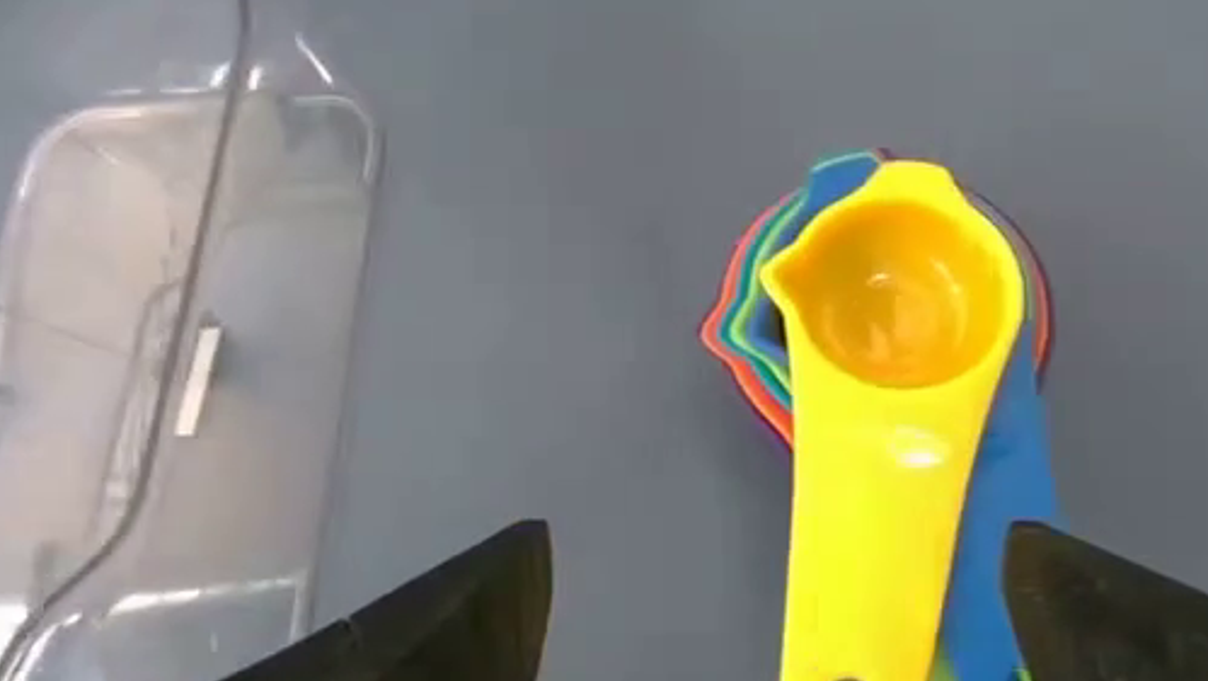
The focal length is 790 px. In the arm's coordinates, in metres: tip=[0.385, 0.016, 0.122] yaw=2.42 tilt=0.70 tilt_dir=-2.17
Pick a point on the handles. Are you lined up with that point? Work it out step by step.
Handles: pixel (896, 628)
Going straight down, the gripper lands at: (789, 609)
Offset right in the picture ≈ 0.024 m
Offset up in the picture ≈ -0.004 m
Picture right, in the arm's axes = (cos(yaw), sin(yaw)) = (cos(2.42), sin(2.42)) = (-0.751, 0.661)
Picture up, in the arm's axes = (-sin(yaw), cos(yaw)) = (-0.661, -0.751)
Move = offset right * picture right + offset up * picture up = 0.024 * (-0.751, 0.661) + (-0.004) * (-0.661, -0.751) = (-0.015, 0.019) m
Target = tip + move = (0.385, 0.016) + (-0.015, 0.019) = (0.370, 0.035) m
Distance to move = sqrt((-0.015)^2 + 0.019^2) = 0.024 m
Lined up (within 0.02 m)? 0.024 >= 0.02, so no
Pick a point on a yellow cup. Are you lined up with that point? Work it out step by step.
Yellow cup: pixel (894, 308)
Going straight down, the gripper lands at: (789, 609)
Offset right in the picture ≈ 0.030 m
Offset up in the picture ≈ 0.075 m
Picture right, in the arm's axes = (cos(yaw), sin(yaw)) = (cos(2.42), sin(2.42)) = (-0.751, 0.661)
Picture up, in the arm's axes = (-sin(yaw), cos(yaw)) = (-0.661, -0.751)
Move = offset right * picture right + offset up * picture up = 0.030 * (-0.751, 0.661) + 0.075 * (-0.661, -0.751) = (-0.072, -0.036) m
Target = tip + move = (0.385, 0.016) + (-0.072, -0.036) = (0.313, -0.020) m
Distance to move = sqrt((-0.072)^2 + (-0.036)^2) = 0.080 m
Lined up (within 0.02 m)? 0.080 >= 0.02, so no
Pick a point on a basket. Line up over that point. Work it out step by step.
Basket: pixel (148, 386)
Going straight down, the gripper lands at: (789, 609)
Offset right in the picture ≈ -0.221 m
Offset up in the picture ≈ 0.084 m
Picture right, in the arm's axes = (cos(yaw), sin(yaw)) = (cos(2.42), sin(2.42)) = (-0.751, 0.661)
Picture up, in the arm's axes = (-sin(yaw), cos(yaw)) = (-0.661, -0.751)
Move = offset right * picture right + offset up * picture up = -0.221 * (-0.751, 0.661) + 0.084 * (-0.661, -0.751) = (0.110, -0.209) m
Target = tip + move = (0.385, 0.016) + (0.110, -0.209) = (0.495, -0.193) m
Distance to move = sqrt(0.110^2 + (-0.209)^2) = 0.236 m
Lined up before moving (within 0.02 m)? 0.236 >= 0.02, so no
